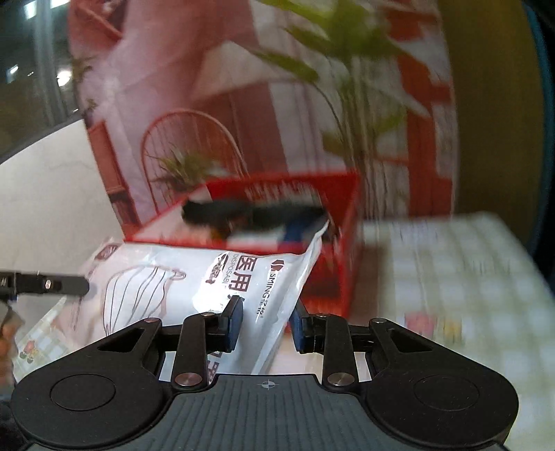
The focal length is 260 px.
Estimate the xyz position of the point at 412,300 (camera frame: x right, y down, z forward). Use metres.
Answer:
(0.193, 0.076, 0.295)

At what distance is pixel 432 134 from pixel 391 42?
0.682 ft

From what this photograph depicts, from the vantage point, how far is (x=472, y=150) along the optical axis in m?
0.387

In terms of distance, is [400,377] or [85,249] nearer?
[400,377]

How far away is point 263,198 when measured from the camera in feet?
1.574

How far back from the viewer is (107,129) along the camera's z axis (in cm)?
79.7

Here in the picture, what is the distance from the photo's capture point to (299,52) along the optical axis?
44.2cm

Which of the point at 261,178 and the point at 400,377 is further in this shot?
the point at 261,178

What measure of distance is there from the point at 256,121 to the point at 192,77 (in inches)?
8.90

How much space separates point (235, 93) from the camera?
0.556m

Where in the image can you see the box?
(347,250)

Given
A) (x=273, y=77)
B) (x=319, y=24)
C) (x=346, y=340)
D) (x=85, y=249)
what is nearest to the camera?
(x=346, y=340)

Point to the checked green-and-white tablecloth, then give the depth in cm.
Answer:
[451,263], 32.8 cm

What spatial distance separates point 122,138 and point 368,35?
0.844 m

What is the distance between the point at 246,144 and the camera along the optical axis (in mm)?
623

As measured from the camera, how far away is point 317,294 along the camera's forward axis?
24.3 centimetres

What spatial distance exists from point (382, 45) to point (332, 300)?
49.1 cm

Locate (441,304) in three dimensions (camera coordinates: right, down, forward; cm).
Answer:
(22.7, 8.1, 27.2)

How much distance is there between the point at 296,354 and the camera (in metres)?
0.275
